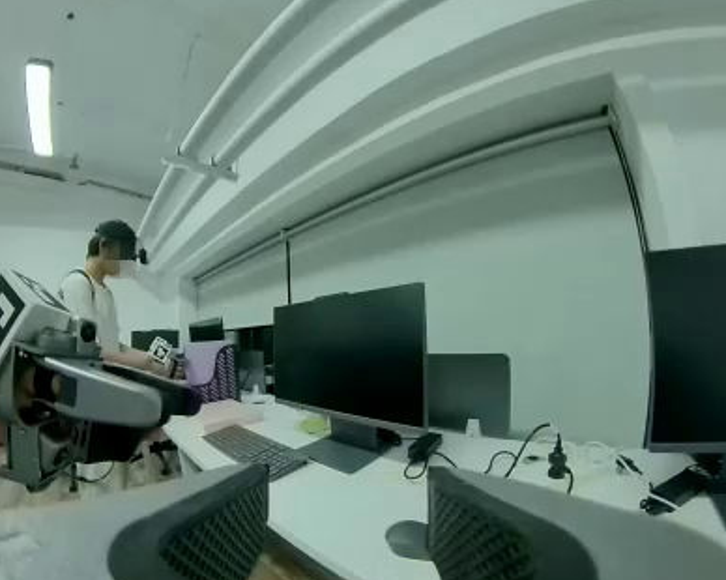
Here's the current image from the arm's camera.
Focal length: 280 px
estimated depth of the point at column 159, row 208	75 inches
camera depth of the point at column 229, row 150	55 inches
distance from camera to the point at column 609, row 322	30 inches
depth to the point at column 539, row 161	38 inches
real distance the point at column 229, row 150 to the point at column 609, row 322	73 inches
